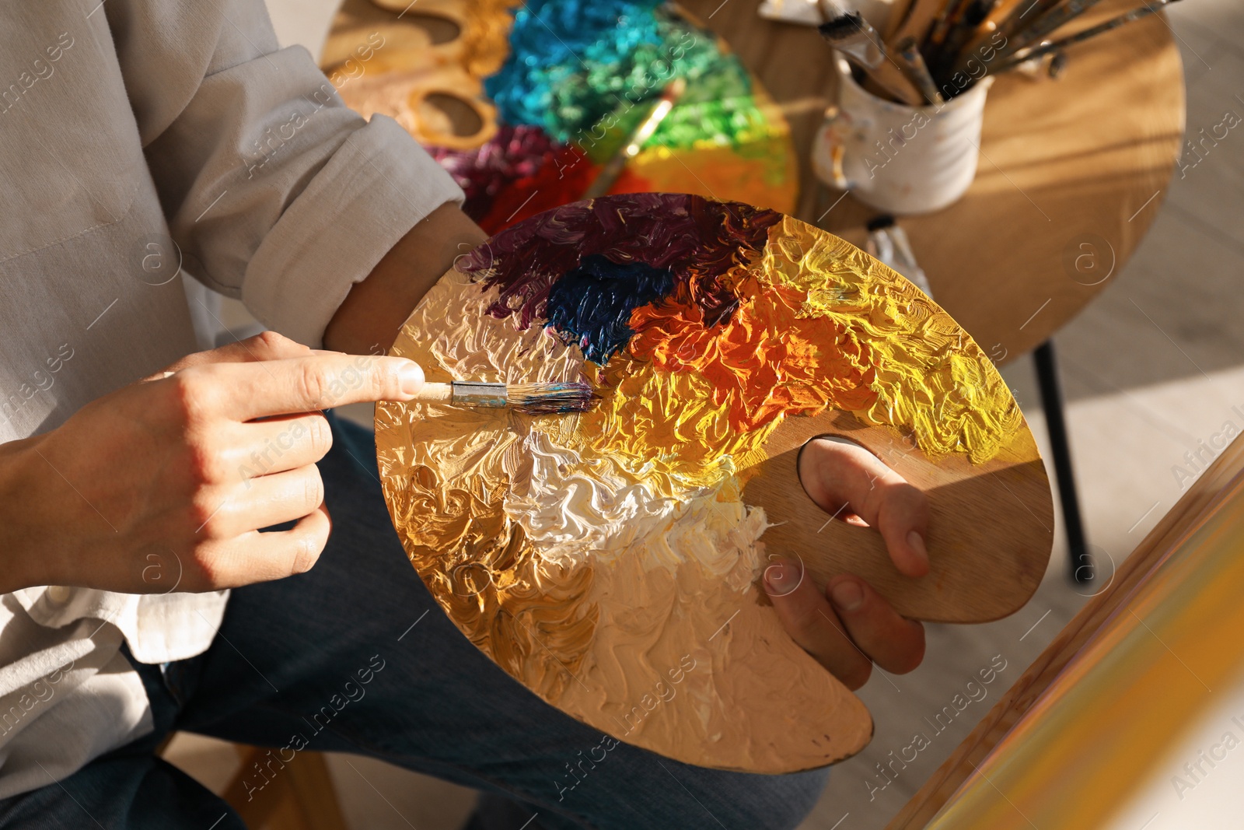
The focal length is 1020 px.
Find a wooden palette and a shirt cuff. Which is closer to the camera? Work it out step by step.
Wooden palette: at (694, 468), depth ≈ 50.0 cm
Shirt cuff: at (344, 229), depth ≈ 55.5 cm
Depths: 50.0 < 55.5
Closer: wooden palette
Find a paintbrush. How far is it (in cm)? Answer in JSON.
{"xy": [513, 396], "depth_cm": 50.8}
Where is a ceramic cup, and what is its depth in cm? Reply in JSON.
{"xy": [899, 147], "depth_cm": 68.9}
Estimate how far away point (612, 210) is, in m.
0.550
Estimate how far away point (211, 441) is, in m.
0.450
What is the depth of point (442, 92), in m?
0.834
